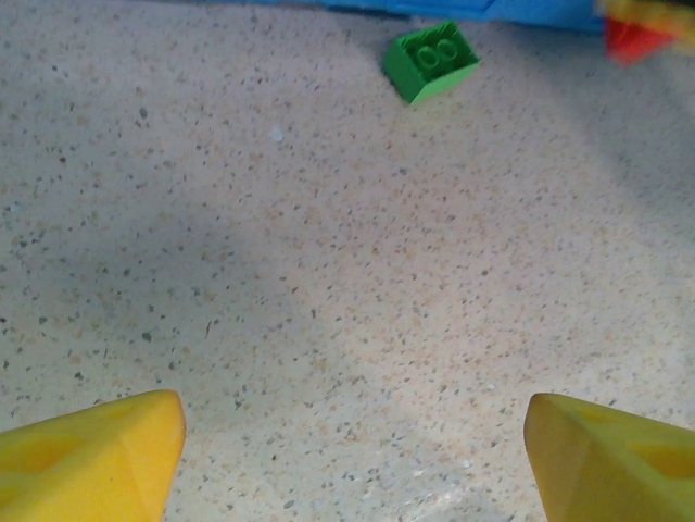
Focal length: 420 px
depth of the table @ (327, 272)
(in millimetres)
210

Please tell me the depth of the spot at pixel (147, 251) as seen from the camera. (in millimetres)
184

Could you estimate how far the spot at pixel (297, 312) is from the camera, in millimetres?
200

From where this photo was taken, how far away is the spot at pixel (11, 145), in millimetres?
177

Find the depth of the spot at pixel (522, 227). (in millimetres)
260

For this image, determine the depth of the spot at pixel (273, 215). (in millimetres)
208

